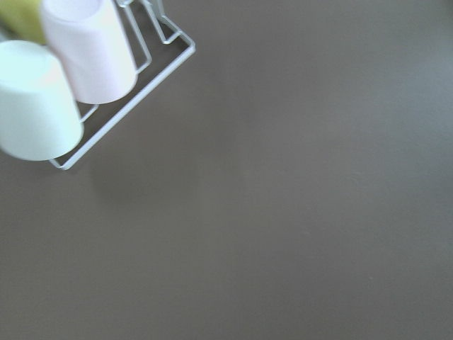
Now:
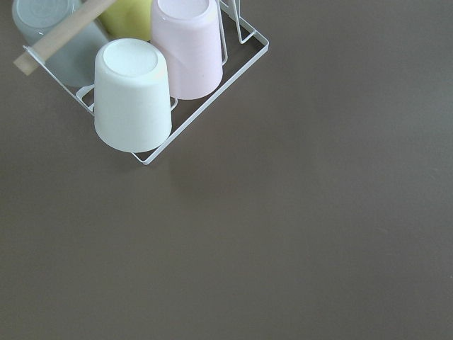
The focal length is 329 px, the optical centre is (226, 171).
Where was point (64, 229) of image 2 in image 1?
out of view
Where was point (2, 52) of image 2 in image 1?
out of view
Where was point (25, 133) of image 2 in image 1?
out of view
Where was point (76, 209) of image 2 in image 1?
out of view
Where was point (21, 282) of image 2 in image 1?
out of view
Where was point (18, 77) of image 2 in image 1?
out of view
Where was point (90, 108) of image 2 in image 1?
out of view
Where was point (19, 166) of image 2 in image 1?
out of view
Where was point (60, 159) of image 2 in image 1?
out of view
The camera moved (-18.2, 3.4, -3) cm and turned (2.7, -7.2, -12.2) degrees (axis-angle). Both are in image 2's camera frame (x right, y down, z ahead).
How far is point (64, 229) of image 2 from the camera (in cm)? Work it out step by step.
In image 1: out of view, so can't triangulate
Depth by eye ≈ 35.9 cm
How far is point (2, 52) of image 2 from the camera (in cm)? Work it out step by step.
In image 1: out of view, so can't triangulate
Depth by eye ≈ 39.9 cm
